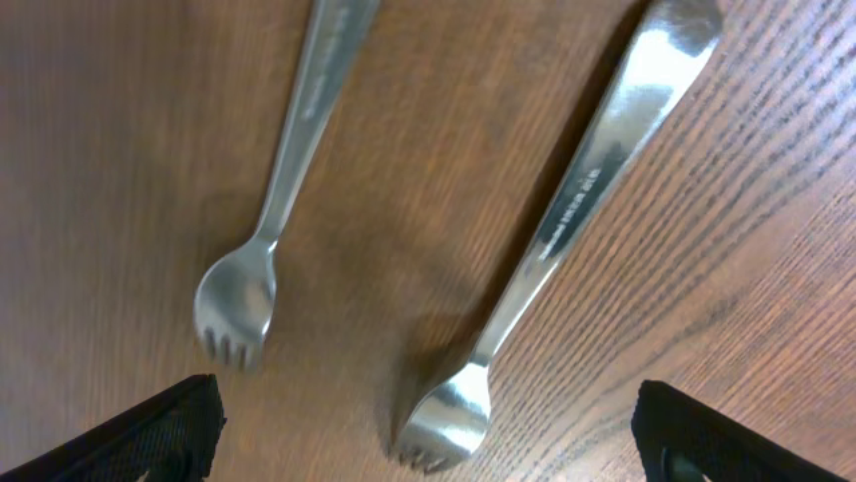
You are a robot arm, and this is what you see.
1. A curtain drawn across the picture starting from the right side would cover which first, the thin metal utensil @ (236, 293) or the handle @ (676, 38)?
The handle.
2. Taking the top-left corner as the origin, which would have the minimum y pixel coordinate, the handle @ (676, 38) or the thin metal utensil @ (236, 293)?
The handle.
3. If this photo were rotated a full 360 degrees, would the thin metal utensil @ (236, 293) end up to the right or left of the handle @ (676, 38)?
Left.
